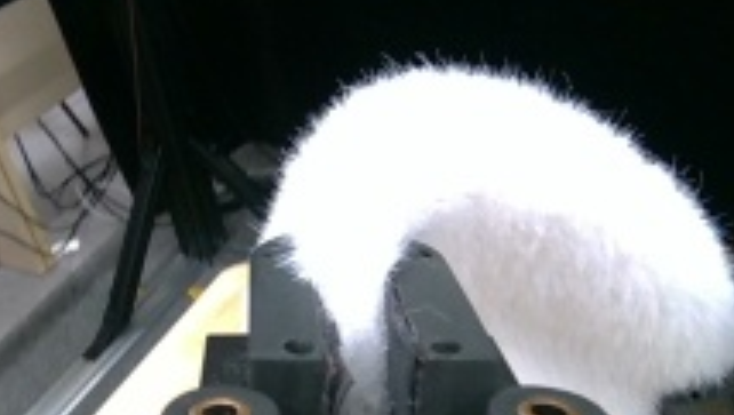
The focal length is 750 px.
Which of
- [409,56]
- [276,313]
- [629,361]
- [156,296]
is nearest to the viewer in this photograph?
[276,313]

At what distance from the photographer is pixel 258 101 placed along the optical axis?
1627 mm

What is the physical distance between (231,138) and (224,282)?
1.15 m

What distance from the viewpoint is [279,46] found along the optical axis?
1.52 metres

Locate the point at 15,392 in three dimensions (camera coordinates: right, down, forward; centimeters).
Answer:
(-66.2, 34.9, 131.1)

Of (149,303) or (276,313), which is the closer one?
(276,313)

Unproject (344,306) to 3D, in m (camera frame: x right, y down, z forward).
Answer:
(-0.003, 0.013, 0.094)

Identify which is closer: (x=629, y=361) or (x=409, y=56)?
(x=629, y=361)

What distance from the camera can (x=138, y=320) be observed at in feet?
4.80

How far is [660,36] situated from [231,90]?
85.3 cm

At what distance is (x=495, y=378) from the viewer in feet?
0.26

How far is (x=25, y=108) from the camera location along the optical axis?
1538 mm

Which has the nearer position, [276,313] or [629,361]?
[276,313]

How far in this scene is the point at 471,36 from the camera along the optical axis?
133.2 centimetres

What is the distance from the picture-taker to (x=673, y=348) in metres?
0.18

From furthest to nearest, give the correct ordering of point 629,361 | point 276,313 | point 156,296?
point 156,296 → point 629,361 → point 276,313

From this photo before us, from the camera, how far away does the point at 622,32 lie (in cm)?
122.8

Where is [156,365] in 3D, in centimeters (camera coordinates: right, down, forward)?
(-15.7, 11.8, 53.4)

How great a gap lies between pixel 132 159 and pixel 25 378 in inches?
18.75

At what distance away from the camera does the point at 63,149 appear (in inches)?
80.52

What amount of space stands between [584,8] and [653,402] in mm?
1123

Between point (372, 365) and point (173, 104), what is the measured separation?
1338 millimetres

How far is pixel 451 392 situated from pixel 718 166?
4.378ft
